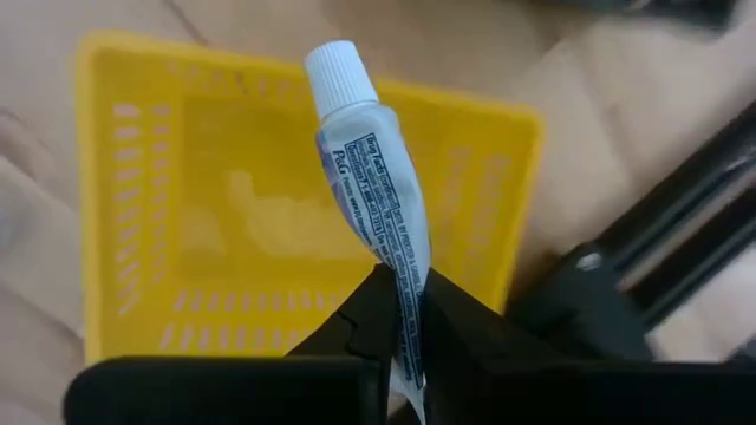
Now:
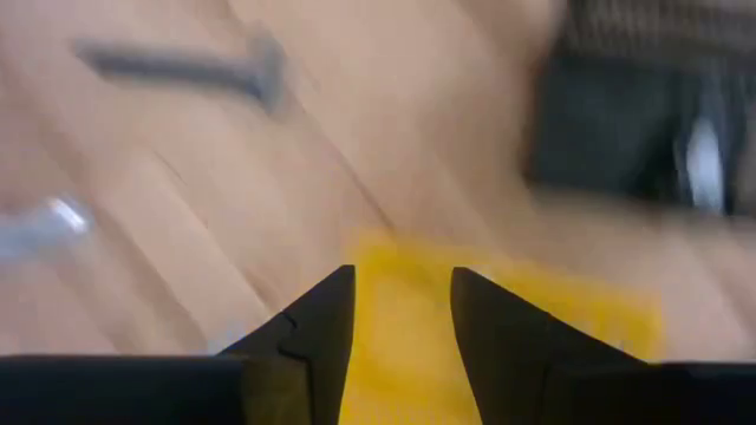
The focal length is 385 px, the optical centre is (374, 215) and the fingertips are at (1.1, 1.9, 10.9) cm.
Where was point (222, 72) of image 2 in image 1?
out of view
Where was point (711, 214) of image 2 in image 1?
[609, 16]
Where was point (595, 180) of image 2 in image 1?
out of view
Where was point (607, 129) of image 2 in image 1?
out of view
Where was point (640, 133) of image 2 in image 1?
out of view
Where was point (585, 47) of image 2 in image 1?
out of view
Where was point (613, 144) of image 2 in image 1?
out of view
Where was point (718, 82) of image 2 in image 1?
out of view
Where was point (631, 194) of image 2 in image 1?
out of view
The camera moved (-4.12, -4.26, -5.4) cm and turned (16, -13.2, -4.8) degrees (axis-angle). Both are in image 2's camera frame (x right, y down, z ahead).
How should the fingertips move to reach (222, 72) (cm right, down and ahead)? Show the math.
Same point in image 1: out of view, so can't triangulate
Estimated depth ≈ 23.4 cm
Right of the camera = (x - centre x) · depth / focal length = (222 - 374) · 23.4 / 385 = -9.2 cm
Down from the camera = (y - centre y) · depth / focal length = (72 - 215) · 23.4 / 385 = -8.7 cm
From the fingertips = (right, down, depth) - fingertips = (-9.2, -8.7, 23.4) - (1.1, 1.9, 10.9) = (-10.3, -10.6, 12.5) cm
Between the fingers? no
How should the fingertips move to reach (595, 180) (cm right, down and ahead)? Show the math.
Same point in image 1: out of view, so can't triangulate
Estimated depth ≈ 22.8 cm
Right of the camera = (x - centre x) · depth / focal length = (595 - 374) · 22.8 / 385 = 13.1 cm
Down from the camera = (y - centre y) · depth / focal length = (180 - 215) · 22.8 / 385 = -2.1 cm
From the fingertips = (right, down, depth) - fingertips = (13.1, -2.1, 22.8) - (1.1, 1.9, 10.9) = (12.0, -4.0, 11.9) cm
Between the fingers? no
